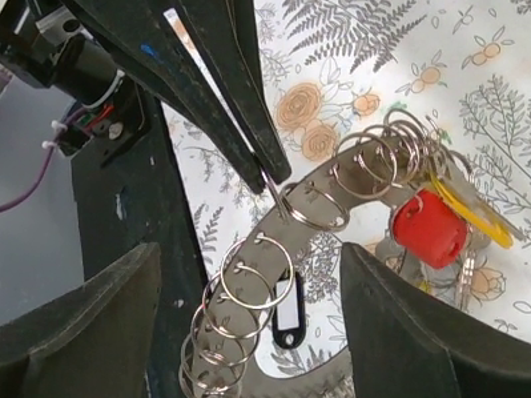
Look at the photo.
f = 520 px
Input: If the red-headed key at pixel [426, 230] and the black tag at pixel [286, 316] traded places in a tray, with the black tag at pixel [286, 316] moving to where the red-headed key at pixel [426, 230] is, which way in the image would the black tag at pixel [286, 316] move, left or right?
Output: Right.
Input: Which way in the image would the black tag at pixel [286, 316] need to slide to cover the red-headed key at pixel [426, 230], right or left?
Output: Right.
Input: Moving the black tag at pixel [286, 316] and the red-headed key at pixel [426, 230] only sideways so that one eclipses the other as seen from the camera, which gets eclipsed, the red-headed key at pixel [426, 230] or the black tag at pixel [286, 316]?
Output: The black tag.
